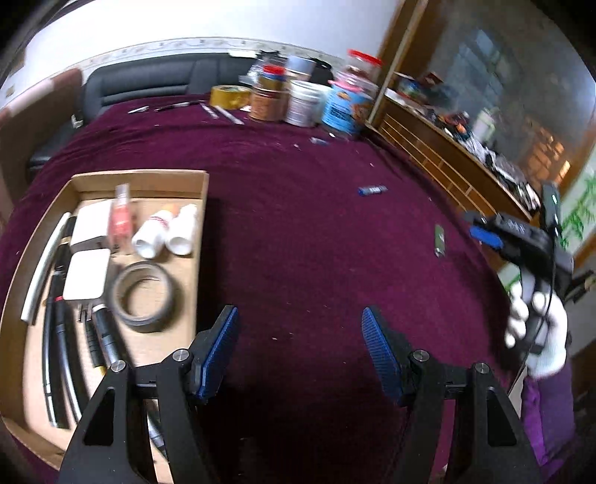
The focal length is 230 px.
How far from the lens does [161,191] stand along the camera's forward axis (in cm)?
22.4

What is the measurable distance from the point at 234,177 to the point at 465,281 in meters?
0.381

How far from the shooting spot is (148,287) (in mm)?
163

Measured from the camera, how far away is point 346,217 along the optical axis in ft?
0.979

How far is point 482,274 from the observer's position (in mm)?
313

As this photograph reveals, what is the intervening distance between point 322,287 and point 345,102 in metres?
0.419

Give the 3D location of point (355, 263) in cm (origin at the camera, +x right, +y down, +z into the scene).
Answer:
(6.3, 1.4, 24.9)

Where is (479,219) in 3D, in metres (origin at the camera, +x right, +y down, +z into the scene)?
(0.231, -0.040, 0.223)

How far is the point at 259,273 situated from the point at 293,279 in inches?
1.26

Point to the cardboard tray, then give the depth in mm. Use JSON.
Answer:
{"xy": [199, 223], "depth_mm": 179}

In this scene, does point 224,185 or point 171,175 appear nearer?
point 171,175

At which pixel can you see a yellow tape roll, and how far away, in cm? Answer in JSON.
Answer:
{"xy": [229, 96], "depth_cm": 44.9}

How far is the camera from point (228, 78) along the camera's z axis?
1032 millimetres

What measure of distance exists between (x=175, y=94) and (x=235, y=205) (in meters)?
1.313

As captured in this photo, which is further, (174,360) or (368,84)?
(368,84)

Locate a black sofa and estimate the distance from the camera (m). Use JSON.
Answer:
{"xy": [149, 82], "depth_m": 0.850}

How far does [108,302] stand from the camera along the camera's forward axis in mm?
132

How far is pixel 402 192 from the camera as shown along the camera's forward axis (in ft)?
1.313

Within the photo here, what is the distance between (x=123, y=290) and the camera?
0.145 meters

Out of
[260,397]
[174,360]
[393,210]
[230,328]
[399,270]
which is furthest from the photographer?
[393,210]
